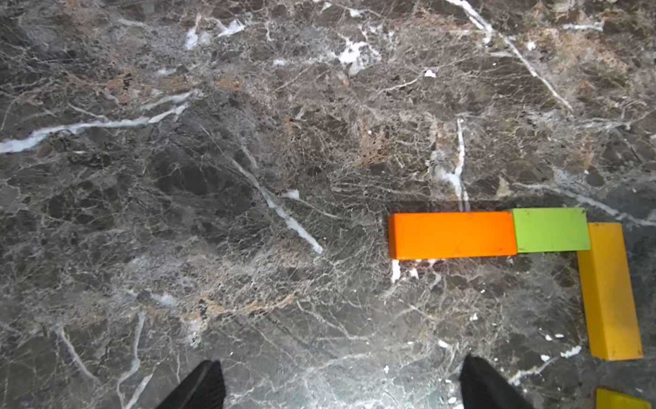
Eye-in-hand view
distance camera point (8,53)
Its depth is about 0.207 m.

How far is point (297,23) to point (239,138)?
That's roughly 0.096 m.

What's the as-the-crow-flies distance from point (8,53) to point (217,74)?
They're about 0.130 m apart.

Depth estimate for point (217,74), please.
0.223 m or so.

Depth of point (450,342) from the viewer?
0.217 m or so.

